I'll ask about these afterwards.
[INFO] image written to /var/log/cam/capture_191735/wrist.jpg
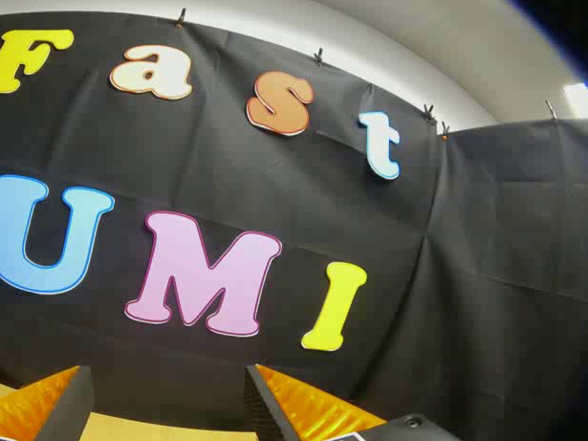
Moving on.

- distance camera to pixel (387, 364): 96.6 centimetres
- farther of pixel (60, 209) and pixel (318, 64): pixel (318, 64)
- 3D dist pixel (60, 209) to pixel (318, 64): 91.3 centimetres
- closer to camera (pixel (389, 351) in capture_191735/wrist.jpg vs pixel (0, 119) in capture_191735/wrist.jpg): pixel (0, 119) in capture_191735/wrist.jpg
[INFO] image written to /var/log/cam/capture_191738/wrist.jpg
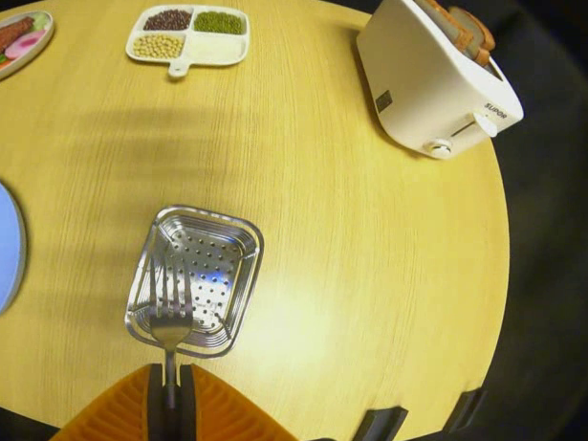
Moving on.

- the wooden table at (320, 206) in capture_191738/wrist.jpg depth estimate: 32.3 centimetres
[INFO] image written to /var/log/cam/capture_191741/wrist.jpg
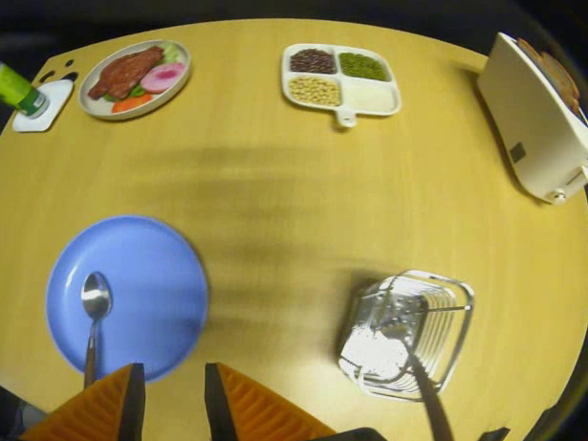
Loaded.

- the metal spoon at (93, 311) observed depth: 28.7 centimetres
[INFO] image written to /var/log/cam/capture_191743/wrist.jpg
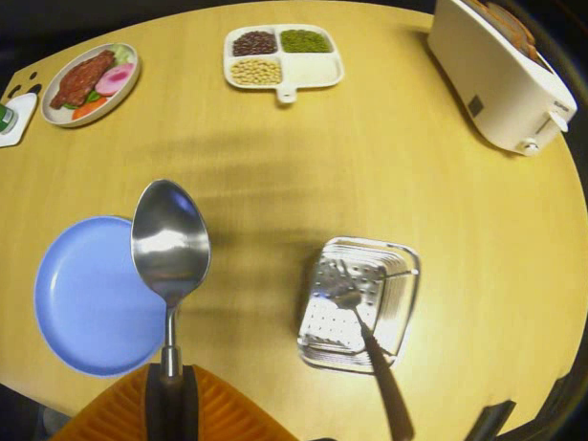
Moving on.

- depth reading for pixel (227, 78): 37.6 centimetres
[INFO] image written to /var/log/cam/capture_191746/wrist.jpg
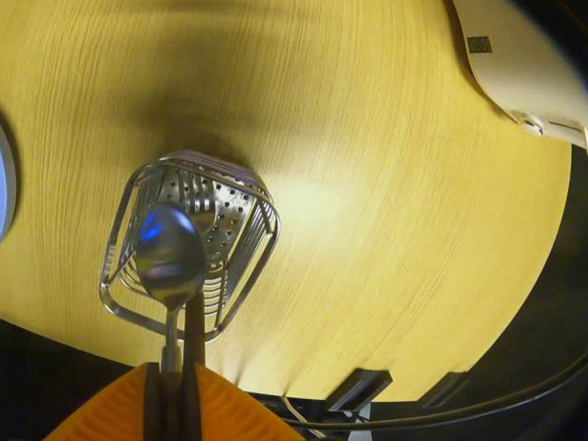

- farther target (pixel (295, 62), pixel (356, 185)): pixel (356, 185)
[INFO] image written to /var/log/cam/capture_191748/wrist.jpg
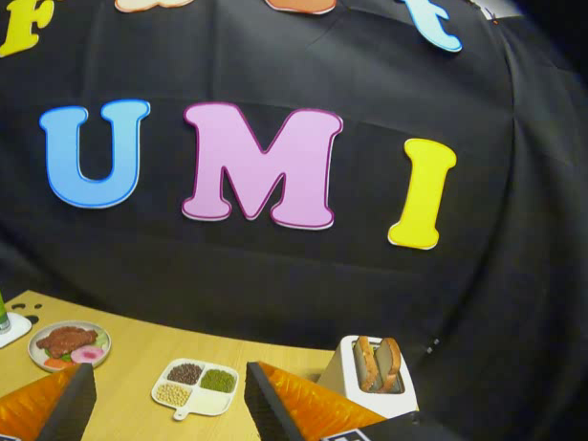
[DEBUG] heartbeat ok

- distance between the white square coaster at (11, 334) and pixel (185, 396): 50.7 centimetres
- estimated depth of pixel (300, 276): 75.4 centimetres
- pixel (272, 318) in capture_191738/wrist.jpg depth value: 28.3 centimetres
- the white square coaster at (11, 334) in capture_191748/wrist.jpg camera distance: 49.7 centimetres
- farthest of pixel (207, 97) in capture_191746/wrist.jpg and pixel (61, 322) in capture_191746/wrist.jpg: pixel (61, 322) in capture_191746/wrist.jpg
